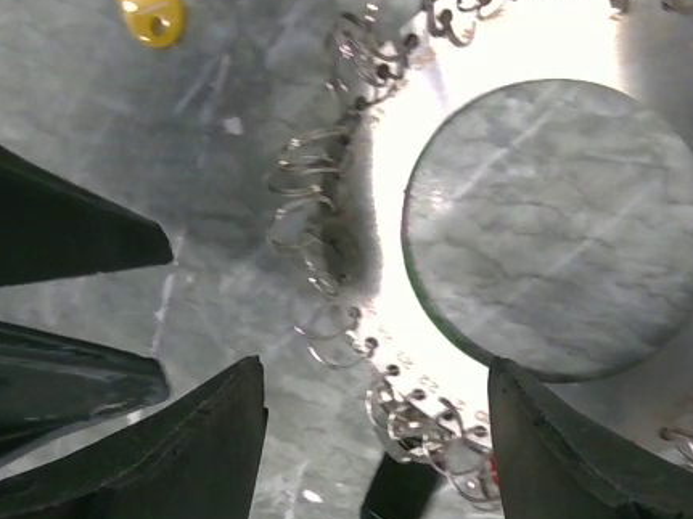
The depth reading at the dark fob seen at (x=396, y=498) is 22.3 centimetres.
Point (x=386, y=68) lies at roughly 18.3 centimetres from the camera.
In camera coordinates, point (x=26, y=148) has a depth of 25.7 centimetres.
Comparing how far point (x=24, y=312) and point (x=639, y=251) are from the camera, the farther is point (x=24, y=312).
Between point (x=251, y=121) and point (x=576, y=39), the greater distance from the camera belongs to point (x=251, y=121).
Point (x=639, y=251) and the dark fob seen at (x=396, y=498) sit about 12.2 centimetres from each other.
